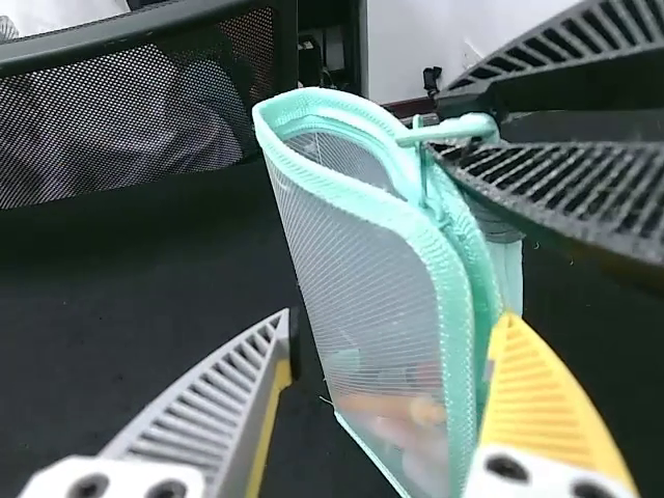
Operator: If you measured from the camera, would the spot at pixel [487, 303] or the spot at pixel [223, 208] be closer?
A: the spot at pixel [487, 303]
B: the spot at pixel [223, 208]
Robot: A: the spot at pixel [487, 303]
Operator: Say which is more distant from the camera: the spot at pixel [439, 291] or the spot at pixel [603, 295].
A: the spot at pixel [439, 291]
B: the spot at pixel [603, 295]
Robot: B: the spot at pixel [603, 295]
Operator: Estimate depth: the spot at pixel [642, 477].
A: 14.7 in
B: 7.4 in
C: 10.5 in
Robot: C: 10.5 in
Operator: In this picture, how far from the camera is the spot at pixel [87, 65]?
A: 18.6 in
B: 10.1 in
Robot: A: 18.6 in
Operator: How far does the spot at pixel [39, 435] lie from the point of view of this shot?
A: 18.2 in
B: 12.0 in
C: 27.7 in
Robot: B: 12.0 in
Operator: Based on this photo, what's the distance between the spot at pixel [642, 477] and the spot at pixel [439, 291]?
A: 9.4 in
B: 4.6 in
C: 19.4 in
Robot: A: 9.4 in
